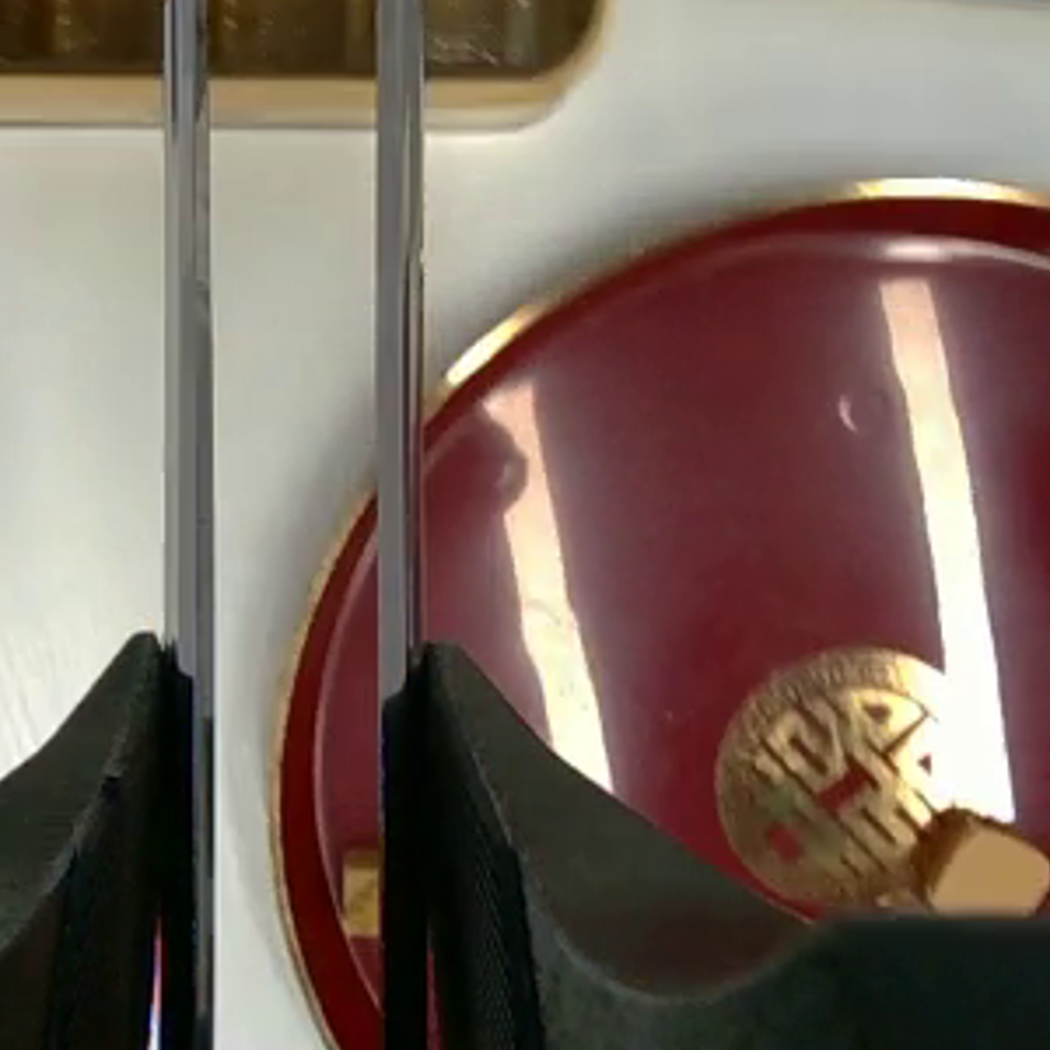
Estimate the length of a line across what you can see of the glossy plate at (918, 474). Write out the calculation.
Actual span ≈ 16.4 cm
Opposite edges: (855, 193), (992, 815)
Span in the image = √((992 − 855)² + (815 − 193)²) = 637 px
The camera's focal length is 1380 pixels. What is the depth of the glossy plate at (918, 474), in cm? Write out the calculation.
Depth = focal length × actual span ÷ span in the image = 1380 × 16.4 ÷ 637 = 35.5 cm
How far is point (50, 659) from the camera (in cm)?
36.7
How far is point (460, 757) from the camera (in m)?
0.11
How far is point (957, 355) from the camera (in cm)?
33.9
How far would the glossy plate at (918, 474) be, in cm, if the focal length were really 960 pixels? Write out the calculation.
Depth = focal length × actual span ÷ span in the image = 960 × 16.4 ÷ 637 = 24.7 cm
